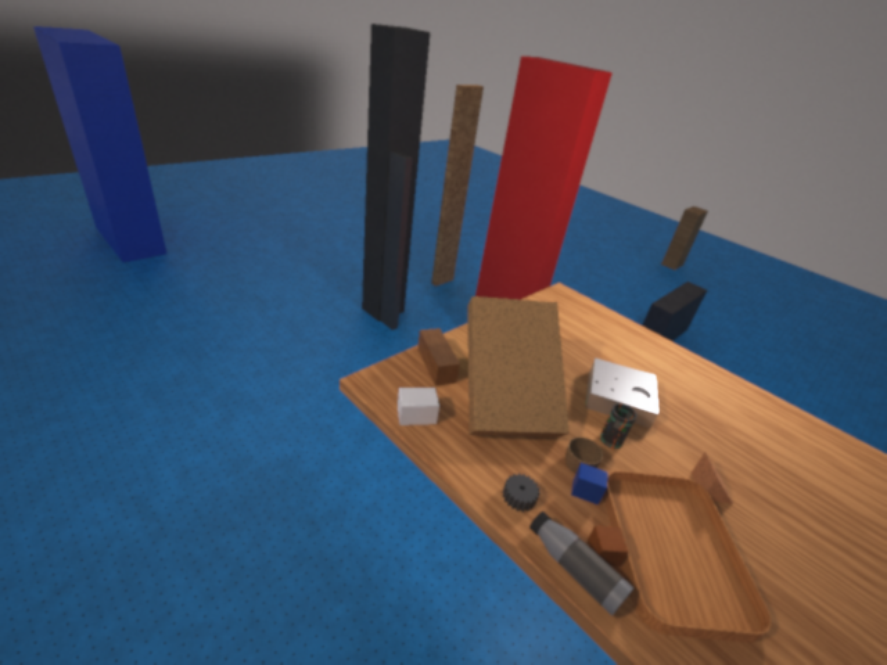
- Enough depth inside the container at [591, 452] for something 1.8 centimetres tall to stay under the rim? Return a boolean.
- True
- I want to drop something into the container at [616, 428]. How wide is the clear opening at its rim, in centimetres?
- About 3.5 centimetres.
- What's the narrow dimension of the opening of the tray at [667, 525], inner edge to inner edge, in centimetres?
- About 15.7 centimetres.
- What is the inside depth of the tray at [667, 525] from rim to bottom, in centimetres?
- About 2.1 centimetres.
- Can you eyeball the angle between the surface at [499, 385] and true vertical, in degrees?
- About 56 degrees.
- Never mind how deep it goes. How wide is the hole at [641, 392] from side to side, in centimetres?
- About 3.6 centimetres.
